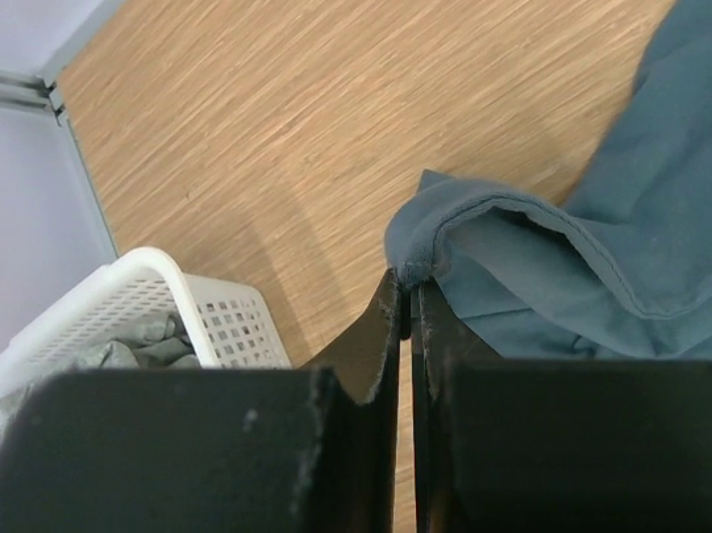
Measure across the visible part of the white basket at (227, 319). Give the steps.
Real span ≈ 17.0 cm
Opposite edges: (26, 327), (263, 302)
Span in the image = sqrt((263 - 26)^2 + (327 - 302)^2) = 238 px
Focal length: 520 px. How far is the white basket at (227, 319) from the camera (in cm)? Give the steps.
Distance from the camera = focal length * real span / span in the image = 520 * 17.0 / 238 = 37.1 cm
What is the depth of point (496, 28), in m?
0.337
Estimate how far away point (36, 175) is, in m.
0.547
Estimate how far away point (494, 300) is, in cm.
31.8
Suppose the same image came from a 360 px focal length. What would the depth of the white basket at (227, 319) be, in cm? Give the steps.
Distance from the camera = focal length * real span / span in the image = 360 * 17.0 / 238 = 25.7 cm
